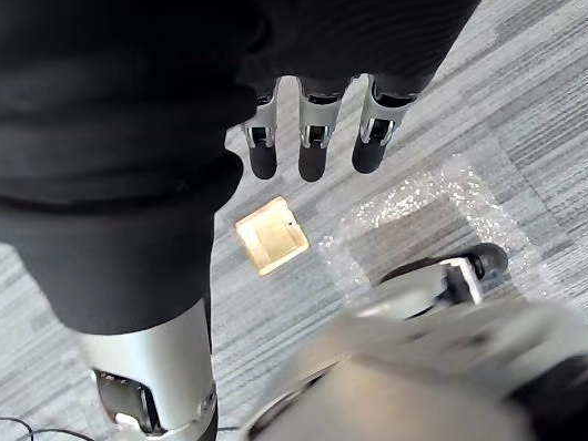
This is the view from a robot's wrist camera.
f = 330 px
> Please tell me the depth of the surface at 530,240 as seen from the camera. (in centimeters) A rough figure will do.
Depth: 53cm.
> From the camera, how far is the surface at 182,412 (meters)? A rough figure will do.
Roughly 0.08m from the viewpoint.
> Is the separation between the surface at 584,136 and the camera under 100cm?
yep
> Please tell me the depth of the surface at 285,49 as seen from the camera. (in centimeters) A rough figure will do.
The surface at 285,49 sits about 7cm away.
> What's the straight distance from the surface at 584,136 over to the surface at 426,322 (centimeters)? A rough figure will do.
Roughly 49cm.
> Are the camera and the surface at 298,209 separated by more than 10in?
yep
